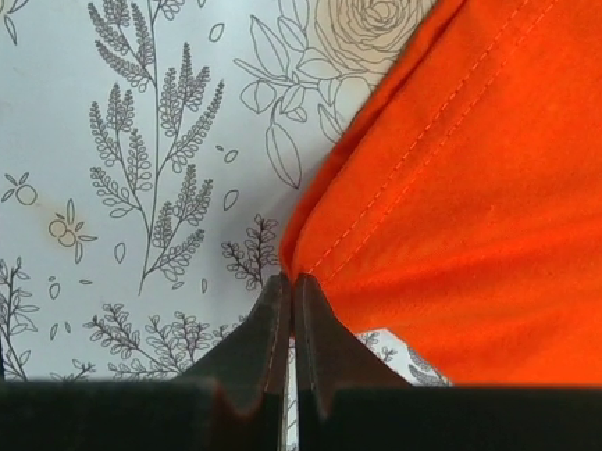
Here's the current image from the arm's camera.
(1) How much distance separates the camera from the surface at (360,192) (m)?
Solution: 0.164
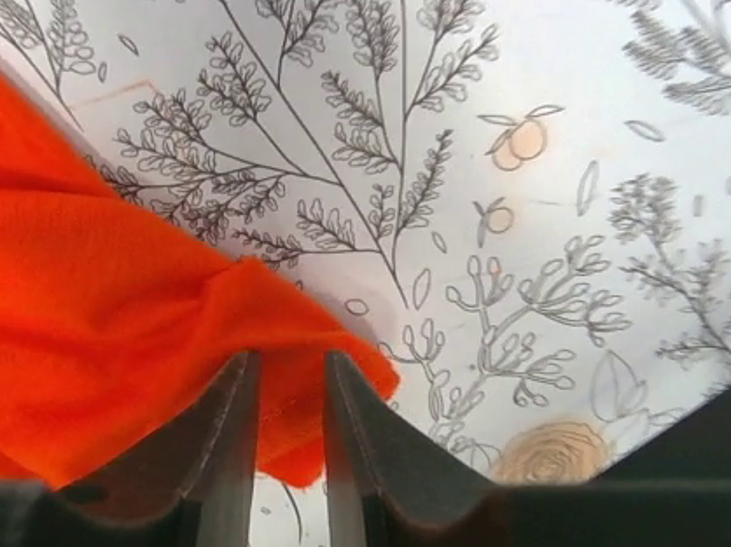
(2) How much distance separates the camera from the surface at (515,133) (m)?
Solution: 0.165
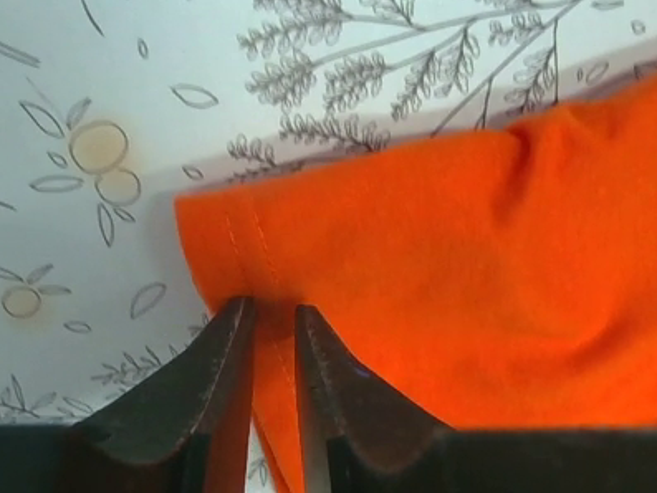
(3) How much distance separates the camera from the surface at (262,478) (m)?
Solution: 0.184
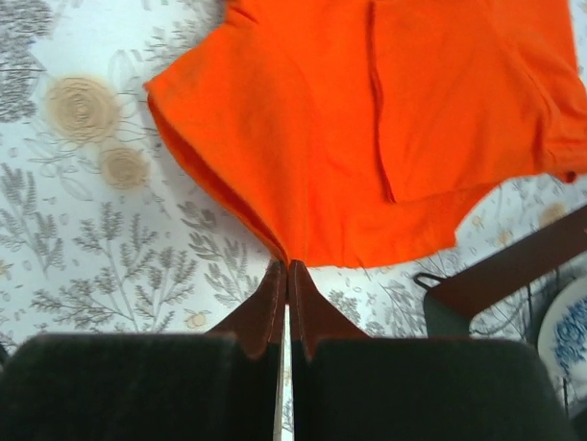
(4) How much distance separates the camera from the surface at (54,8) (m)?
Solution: 0.217
